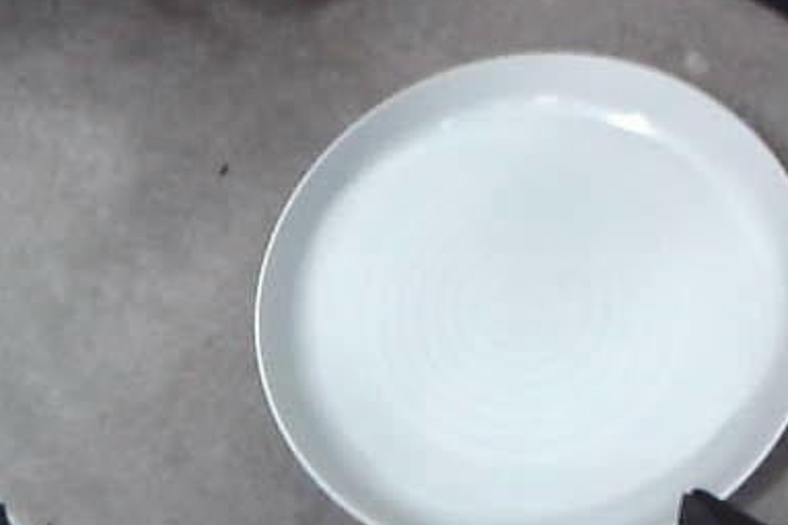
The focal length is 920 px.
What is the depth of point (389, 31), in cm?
39.5
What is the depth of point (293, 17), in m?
0.413
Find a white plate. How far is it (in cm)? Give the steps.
Pixel: (533, 305)
Endpoints: (306, 471), (770, 150)
Apparent size = √((770 − 306)² + (471 − 150)²) = 564 px
Physical size ≈ 18.6 cm
Depth = focal length × physical size ÷ apparent size = 920 × 18.6 ÷ 564 = 30.3 cm
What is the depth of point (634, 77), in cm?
33.3
